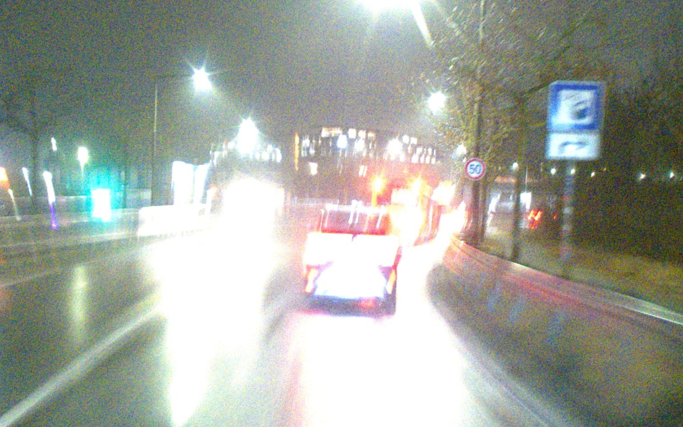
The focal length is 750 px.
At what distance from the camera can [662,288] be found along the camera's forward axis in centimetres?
1612

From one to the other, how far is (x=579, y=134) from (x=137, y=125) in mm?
31646

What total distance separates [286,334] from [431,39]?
20.7 ft

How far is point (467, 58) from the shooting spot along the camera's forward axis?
14.4m

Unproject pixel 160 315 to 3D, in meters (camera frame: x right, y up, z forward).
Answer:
(-2.67, -1.43, 11.02)

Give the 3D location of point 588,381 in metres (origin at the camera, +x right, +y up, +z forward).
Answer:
(2.23, -1.44, 6.90)

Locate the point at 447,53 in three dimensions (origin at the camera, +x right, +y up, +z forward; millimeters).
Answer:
(1897, 2743, 13562)

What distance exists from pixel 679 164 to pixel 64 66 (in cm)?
2010

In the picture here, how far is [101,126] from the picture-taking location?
123 ft

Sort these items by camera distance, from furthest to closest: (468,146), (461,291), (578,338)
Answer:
(468,146) → (461,291) → (578,338)

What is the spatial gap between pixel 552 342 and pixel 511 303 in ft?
13.3

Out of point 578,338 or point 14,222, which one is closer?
point 578,338

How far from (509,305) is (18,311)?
7.77 metres

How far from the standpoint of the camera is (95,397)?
20.2 feet

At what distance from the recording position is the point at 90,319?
10.0 meters

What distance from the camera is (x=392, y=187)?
121 feet

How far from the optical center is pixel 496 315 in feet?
35.9

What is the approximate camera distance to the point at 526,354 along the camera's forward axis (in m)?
8.01

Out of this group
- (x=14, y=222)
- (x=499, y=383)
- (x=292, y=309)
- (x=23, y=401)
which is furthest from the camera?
(x=14, y=222)

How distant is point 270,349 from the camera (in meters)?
8.60

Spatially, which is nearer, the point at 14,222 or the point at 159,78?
the point at 14,222

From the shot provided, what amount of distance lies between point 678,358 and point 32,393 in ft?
16.4

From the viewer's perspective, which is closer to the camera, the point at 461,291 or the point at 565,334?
the point at 565,334
